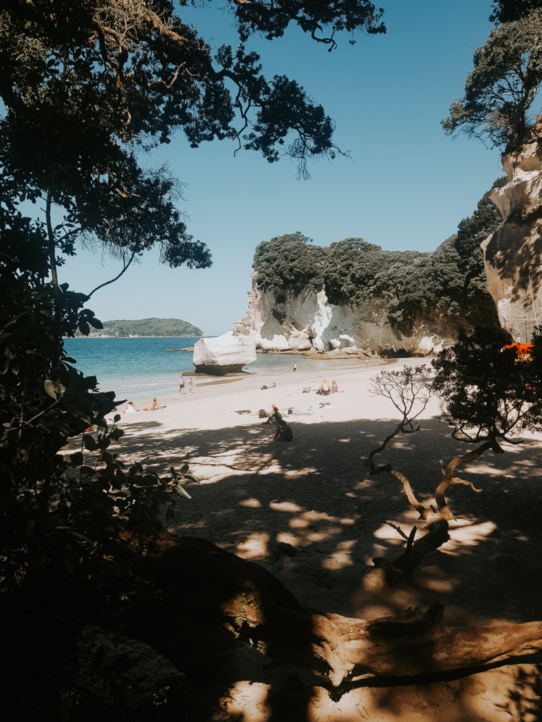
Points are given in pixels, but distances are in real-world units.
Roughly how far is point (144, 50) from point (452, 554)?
1003cm

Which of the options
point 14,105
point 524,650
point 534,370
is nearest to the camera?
point 524,650

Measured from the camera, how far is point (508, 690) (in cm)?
342

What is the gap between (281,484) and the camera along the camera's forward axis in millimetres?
9661

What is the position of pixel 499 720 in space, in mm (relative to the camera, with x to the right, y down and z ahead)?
(1647, 2603, 3193)

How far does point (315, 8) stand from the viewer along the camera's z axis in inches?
327

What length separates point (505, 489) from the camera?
29.0 ft

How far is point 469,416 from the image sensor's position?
24.3 feet

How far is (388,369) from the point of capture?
38.6 m

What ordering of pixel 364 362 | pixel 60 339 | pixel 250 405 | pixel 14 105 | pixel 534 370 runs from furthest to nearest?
pixel 364 362 → pixel 250 405 → pixel 534 370 → pixel 14 105 → pixel 60 339

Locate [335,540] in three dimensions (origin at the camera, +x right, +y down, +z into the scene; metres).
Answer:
(1.01, 2.79, 6.79)

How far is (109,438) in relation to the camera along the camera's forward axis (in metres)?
2.30

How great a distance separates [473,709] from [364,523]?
4128mm

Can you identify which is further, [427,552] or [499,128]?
[499,128]

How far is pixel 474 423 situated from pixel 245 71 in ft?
27.8

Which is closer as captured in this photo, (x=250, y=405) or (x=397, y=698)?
(x=397, y=698)

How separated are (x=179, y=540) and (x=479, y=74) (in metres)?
33.4

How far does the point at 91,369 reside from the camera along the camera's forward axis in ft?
212

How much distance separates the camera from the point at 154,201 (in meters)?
9.30

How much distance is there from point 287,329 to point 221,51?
6408cm

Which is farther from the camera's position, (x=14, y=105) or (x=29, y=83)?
(x=29, y=83)

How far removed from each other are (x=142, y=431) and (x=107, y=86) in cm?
1244

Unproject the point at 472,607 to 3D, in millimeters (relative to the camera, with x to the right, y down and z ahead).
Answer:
(2193, 2681, 4783)
